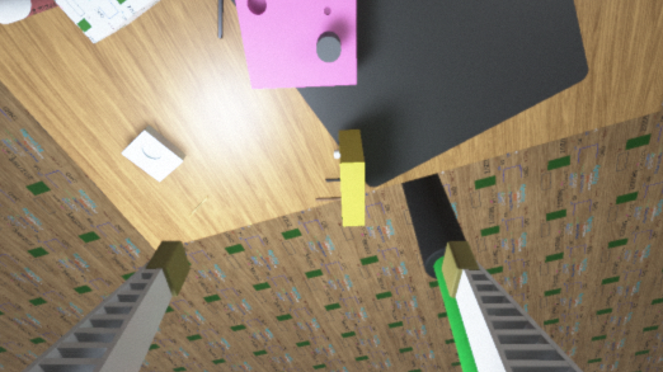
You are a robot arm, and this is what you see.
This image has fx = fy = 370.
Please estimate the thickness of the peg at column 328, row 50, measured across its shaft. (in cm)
2.7
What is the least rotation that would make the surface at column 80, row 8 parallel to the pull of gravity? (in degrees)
90
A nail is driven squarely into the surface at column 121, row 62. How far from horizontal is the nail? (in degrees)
90
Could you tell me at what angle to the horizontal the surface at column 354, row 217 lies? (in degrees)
0
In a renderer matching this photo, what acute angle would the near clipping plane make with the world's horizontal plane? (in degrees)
36
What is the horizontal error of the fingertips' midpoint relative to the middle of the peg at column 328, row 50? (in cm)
0.9
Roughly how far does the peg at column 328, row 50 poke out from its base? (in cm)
2.3
